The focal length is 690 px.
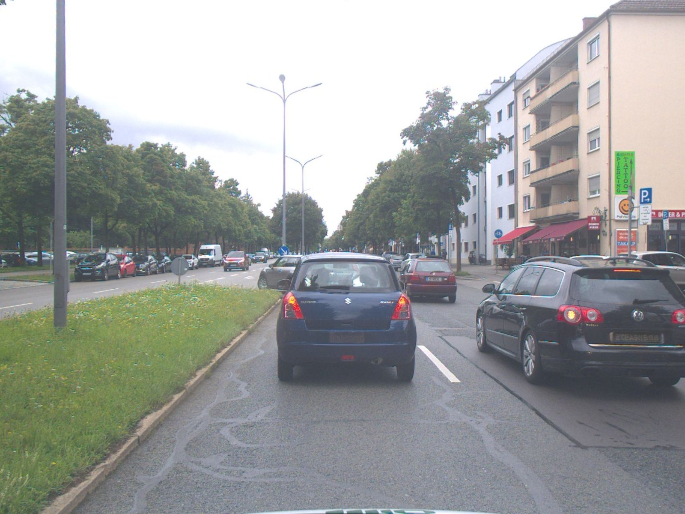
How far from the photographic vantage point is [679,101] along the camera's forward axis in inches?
1595

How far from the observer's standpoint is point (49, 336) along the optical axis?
9.60 m

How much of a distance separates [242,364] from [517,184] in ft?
176

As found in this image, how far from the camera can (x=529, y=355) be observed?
28.2 ft

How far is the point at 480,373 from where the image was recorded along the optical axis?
883 cm

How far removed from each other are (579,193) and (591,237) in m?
3.00

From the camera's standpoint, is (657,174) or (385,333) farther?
(657,174)

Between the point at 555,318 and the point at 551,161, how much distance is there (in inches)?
1778

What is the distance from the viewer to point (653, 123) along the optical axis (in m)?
40.4

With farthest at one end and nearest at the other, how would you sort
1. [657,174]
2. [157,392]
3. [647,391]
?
[657,174], [647,391], [157,392]

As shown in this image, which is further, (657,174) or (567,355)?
(657,174)

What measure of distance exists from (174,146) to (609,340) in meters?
66.5

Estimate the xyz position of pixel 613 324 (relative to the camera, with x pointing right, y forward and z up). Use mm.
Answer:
(2725, 6952, -650)

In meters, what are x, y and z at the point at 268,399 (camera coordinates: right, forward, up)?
(-0.85, 7.87, -1.55)

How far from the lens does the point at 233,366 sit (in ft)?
30.2

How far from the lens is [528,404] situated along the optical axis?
7092mm

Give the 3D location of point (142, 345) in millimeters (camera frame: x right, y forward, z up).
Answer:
(-2712, 9409, -1143)

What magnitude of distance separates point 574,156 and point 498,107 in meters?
17.3

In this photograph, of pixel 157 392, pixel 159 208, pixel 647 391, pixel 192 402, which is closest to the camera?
pixel 157 392

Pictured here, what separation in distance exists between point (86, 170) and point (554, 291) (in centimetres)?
3966

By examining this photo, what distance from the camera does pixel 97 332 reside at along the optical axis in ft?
33.4

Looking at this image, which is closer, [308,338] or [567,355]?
[567,355]

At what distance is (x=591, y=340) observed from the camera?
699cm
